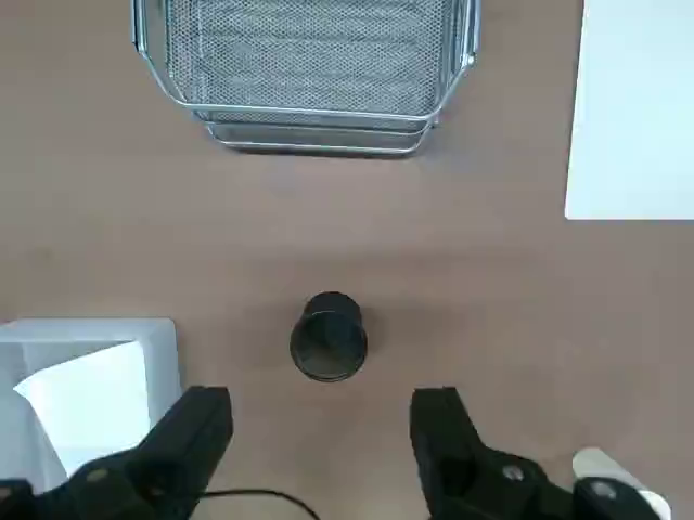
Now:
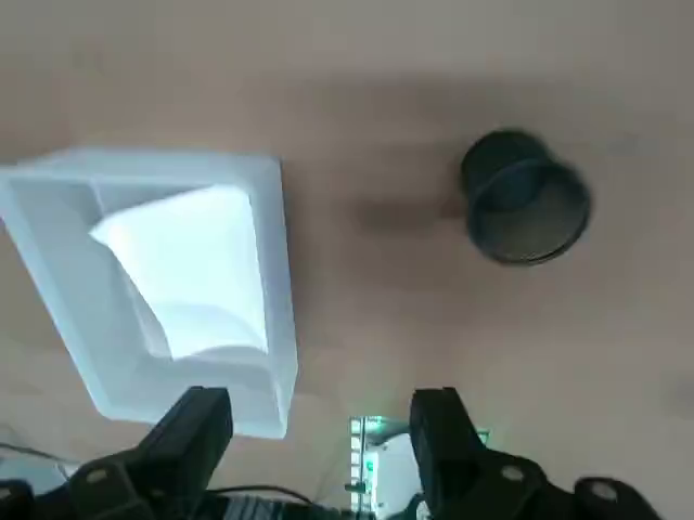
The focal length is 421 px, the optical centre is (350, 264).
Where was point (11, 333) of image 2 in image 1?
out of view
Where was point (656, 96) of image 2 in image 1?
[412, 269]
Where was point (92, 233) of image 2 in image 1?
[16, 388]
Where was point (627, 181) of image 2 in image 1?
[412, 321]
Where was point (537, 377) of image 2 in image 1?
[396, 487]
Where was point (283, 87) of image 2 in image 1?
[176, 272]
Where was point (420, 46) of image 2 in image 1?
[263, 245]
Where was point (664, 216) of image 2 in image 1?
[444, 343]
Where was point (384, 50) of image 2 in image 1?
[241, 248]
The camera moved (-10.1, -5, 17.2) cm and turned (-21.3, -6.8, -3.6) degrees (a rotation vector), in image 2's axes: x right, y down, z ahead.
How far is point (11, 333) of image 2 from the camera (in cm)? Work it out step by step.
Match in image 1: out of view, so can't triangulate
Estimated depth ≈ 62.3 cm
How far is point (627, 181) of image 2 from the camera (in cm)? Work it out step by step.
Match in image 1: (412, 321)
Lens distortion: small
With the camera's turn undone = (412, 321) rotated by (21.3, 6.8, 3.6) degrees = (468, 167)
Shift in x = 468 − 627 = -159 px
Pixels from centre = 468 − 350 = 118 px
Depth = (focal length × move right − pixels from centre × move ahead) / shift = (421 × (-10.1) − 118 × 17.2) / (-159) = (-4252.1 − 2029.6) / (-159) = -6281.7 / (-159) = 39.5 cm
